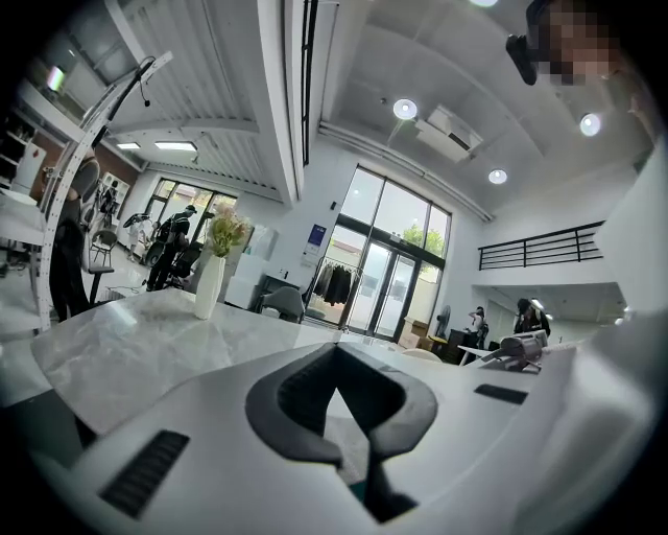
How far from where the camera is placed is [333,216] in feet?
11.652

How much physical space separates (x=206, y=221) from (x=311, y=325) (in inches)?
147.61

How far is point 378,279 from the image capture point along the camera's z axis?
12.795ft

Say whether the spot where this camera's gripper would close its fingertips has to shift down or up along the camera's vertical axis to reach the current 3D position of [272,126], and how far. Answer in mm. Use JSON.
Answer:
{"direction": "up", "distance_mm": 1586}

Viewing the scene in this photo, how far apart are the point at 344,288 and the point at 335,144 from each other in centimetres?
391.0

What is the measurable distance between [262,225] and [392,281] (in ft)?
11.272

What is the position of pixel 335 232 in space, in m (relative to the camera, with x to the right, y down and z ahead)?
(0.040, -0.853, 3.760)

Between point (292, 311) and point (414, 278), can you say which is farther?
point (414, 278)

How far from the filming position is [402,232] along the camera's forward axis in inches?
160.51

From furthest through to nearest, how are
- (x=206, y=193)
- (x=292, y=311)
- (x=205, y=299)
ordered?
(x=206, y=193), (x=292, y=311), (x=205, y=299)

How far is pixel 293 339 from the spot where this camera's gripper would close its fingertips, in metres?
0.559

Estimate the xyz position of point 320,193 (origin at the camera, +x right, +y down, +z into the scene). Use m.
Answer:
(-0.308, -1.760, 3.548)

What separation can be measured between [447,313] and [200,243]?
646.7 centimetres

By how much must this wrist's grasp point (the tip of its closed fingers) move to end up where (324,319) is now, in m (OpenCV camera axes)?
(-0.239, 1.159, 3.501)

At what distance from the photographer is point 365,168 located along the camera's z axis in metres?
4.052

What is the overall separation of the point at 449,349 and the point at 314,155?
6.196 metres

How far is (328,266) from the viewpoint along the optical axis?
3294mm

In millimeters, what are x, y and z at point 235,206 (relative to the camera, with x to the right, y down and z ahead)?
(-2273, -1419, 3175)

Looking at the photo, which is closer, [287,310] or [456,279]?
[287,310]

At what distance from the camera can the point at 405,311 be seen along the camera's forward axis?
3901 millimetres

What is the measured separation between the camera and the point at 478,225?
14.118 feet

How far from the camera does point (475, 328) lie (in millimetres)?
3131

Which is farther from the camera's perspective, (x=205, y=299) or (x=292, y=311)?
(x=292, y=311)

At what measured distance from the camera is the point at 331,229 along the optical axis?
3.516 metres

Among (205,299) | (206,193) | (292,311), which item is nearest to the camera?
(205,299)

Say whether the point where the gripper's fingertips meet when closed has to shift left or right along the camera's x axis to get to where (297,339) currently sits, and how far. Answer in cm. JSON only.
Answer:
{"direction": "left", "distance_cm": 15.4}

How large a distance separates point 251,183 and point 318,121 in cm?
235.0
